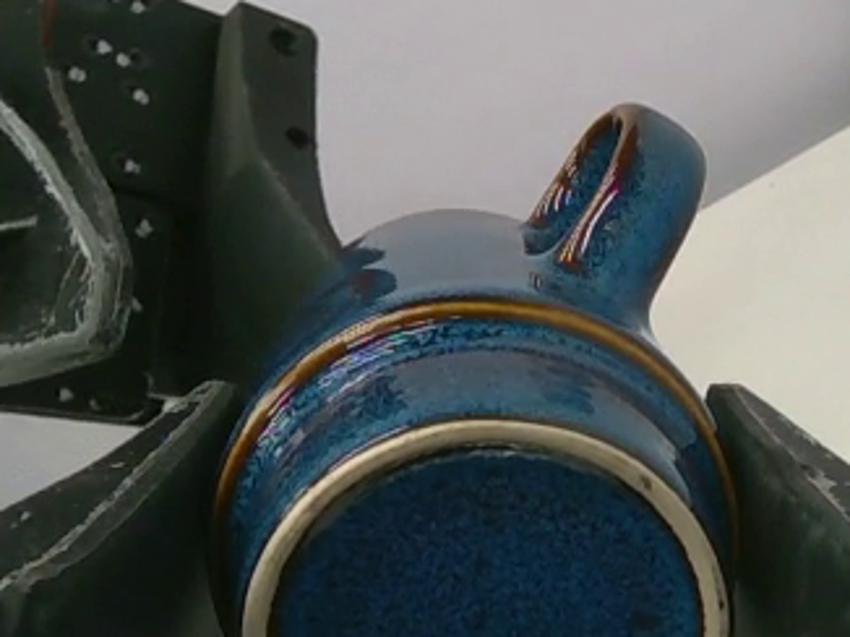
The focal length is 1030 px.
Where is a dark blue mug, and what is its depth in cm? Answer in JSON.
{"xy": [475, 502], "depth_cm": 9.8}
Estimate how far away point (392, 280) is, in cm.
12.5
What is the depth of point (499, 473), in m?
0.098
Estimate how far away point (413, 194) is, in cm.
79.3
